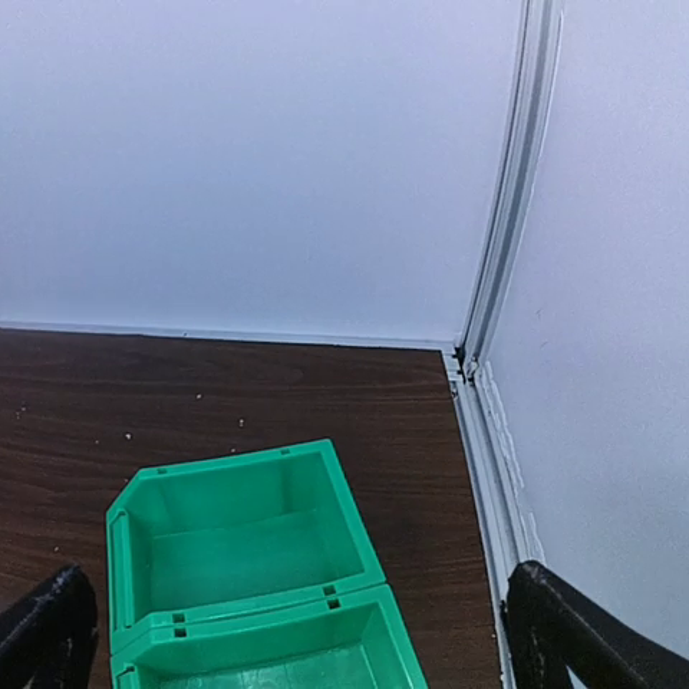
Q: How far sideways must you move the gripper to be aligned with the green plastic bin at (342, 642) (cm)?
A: Right by 3.1 cm
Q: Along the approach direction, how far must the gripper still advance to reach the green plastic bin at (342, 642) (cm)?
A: ~11.9 cm
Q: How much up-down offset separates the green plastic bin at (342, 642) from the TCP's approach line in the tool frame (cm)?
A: Down by 21.6 cm
